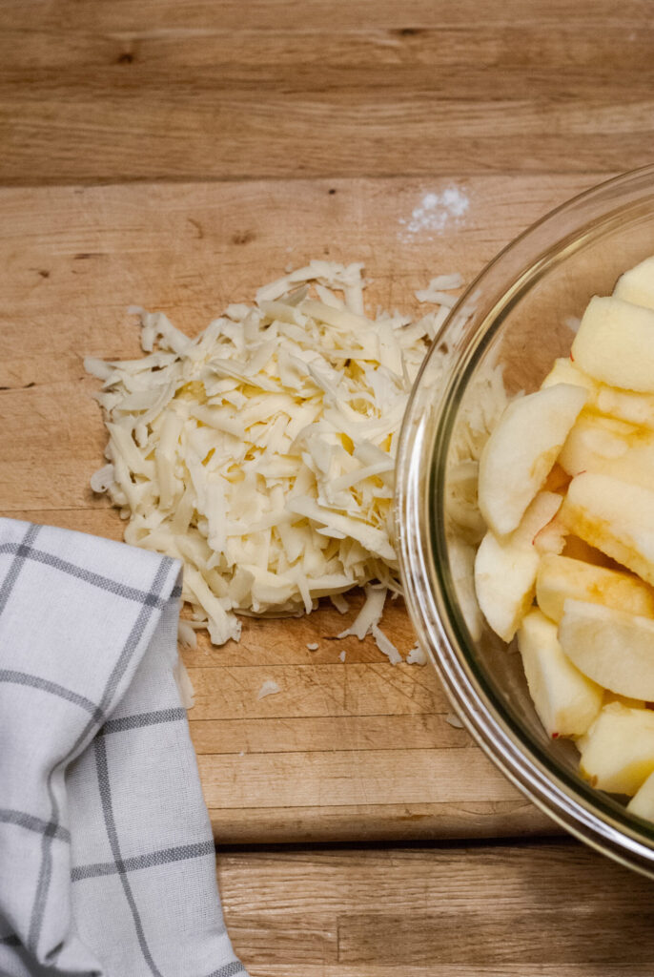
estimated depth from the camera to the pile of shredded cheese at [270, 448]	60.7 cm
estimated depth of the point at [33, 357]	64.6 cm
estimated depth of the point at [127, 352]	64.5 cm
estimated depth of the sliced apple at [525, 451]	51.2 cm
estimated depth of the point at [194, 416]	61.5 cm
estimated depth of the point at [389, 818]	58.6 cm
